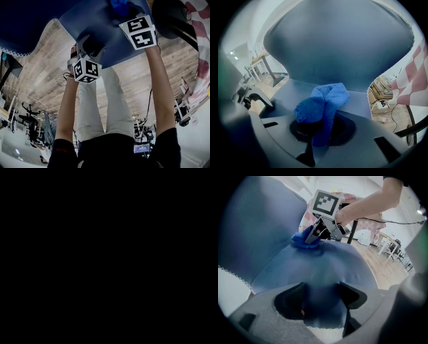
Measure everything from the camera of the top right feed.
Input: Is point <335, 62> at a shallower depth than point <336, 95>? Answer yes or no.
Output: no
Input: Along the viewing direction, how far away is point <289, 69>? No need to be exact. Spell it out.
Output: twenty centimetres
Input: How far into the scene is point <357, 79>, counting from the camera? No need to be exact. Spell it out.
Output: thirteen centimetres
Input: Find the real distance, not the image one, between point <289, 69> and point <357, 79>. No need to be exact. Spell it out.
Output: twenty-eight centimetres
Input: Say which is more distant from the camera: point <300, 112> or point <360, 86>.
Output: point <360, 86>
